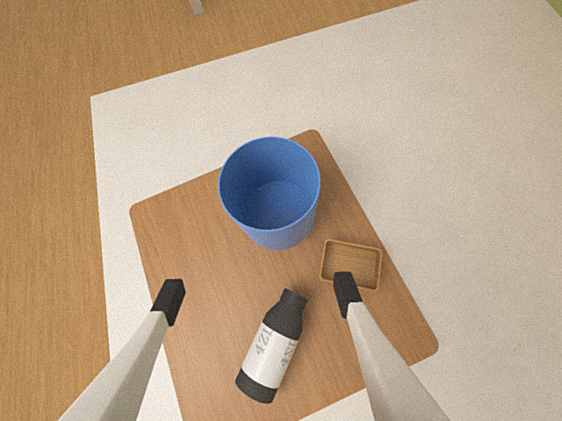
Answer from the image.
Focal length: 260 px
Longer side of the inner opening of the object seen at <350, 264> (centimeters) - 6.4 cm
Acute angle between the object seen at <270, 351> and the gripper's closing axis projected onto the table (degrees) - 62 degrees
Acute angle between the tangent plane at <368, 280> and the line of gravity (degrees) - 89 degrees
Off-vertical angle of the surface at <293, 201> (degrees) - 90 degrees
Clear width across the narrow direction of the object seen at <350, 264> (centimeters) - 4.6 cm
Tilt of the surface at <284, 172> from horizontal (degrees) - 90 degrees
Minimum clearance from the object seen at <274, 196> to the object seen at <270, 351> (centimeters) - 4.7 cm
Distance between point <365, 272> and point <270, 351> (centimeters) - 14.4 cm
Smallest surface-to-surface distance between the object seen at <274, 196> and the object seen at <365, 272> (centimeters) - 2.3 cm
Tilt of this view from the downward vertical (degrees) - 18 degrees
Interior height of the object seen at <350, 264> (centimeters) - 1.8 cm
